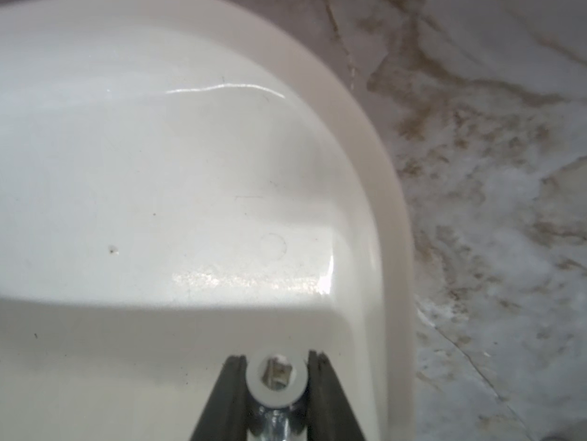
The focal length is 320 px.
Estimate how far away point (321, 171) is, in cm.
12.0
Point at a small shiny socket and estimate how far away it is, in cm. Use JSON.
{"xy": [264, 375], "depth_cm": 8.3}
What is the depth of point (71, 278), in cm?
16.4
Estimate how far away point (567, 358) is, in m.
0.133
